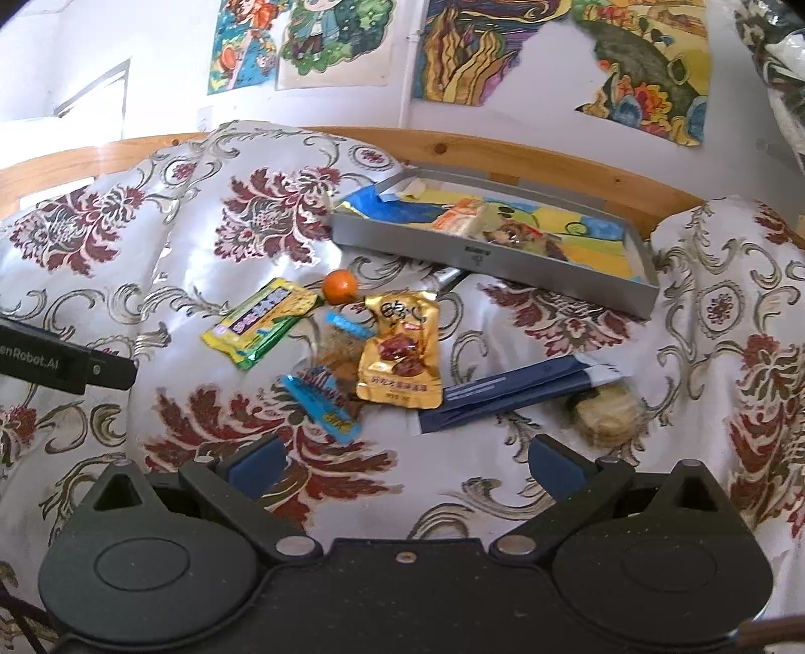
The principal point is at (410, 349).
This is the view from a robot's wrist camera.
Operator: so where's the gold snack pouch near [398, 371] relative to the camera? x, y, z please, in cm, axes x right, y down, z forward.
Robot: [-0.6, 1.8, 27.6]
